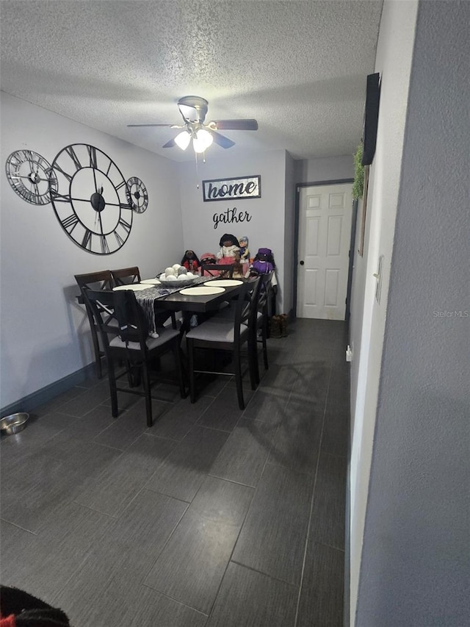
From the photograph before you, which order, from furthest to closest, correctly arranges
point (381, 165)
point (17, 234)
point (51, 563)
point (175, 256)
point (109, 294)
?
1. point (175, 256)
2. point (17, 234)
3. point (109, 294)
4. point (51, 563)
5. point (381, 165)

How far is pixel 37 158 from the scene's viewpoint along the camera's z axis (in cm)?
221

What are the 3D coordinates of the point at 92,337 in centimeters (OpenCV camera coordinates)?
(-140, 23, 269)

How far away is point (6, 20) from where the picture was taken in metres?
1.33

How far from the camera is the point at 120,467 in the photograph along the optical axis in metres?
1.63

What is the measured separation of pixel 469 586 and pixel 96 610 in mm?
1208

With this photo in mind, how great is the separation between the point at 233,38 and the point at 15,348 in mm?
2522

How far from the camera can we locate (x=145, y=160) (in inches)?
134

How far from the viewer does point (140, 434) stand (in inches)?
74.5

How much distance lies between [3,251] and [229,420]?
2.08 metres

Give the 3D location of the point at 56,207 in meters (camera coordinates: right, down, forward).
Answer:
(-1.54, -0.91, 2.37)

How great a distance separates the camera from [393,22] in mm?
748

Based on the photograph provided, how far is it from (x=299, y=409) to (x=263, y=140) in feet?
9.52

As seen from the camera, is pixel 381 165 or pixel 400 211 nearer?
pixel 400 211

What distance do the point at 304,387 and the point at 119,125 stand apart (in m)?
2.99

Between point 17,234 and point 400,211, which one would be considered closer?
point 400,211

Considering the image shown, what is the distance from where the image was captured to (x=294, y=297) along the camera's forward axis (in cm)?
439

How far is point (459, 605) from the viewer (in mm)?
612

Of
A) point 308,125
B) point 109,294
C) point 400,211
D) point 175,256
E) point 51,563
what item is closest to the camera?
point 400,211

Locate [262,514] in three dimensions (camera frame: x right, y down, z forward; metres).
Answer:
(0.13, 0.98, 1.33)

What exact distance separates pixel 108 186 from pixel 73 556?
2976 mm

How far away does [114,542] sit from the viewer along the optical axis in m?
1.23

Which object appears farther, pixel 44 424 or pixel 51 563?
pixel 44 424
